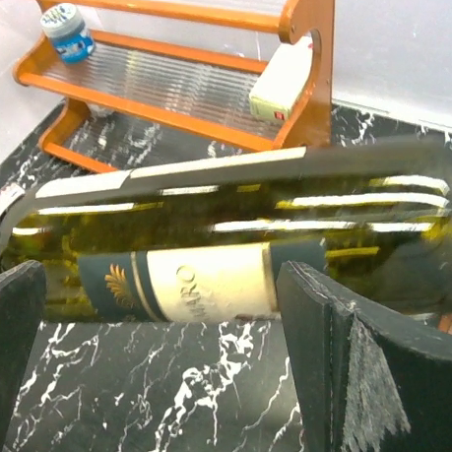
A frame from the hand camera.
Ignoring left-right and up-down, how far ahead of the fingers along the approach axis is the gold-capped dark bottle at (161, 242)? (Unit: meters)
0.017 m
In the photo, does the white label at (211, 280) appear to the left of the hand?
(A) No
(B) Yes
(A) No
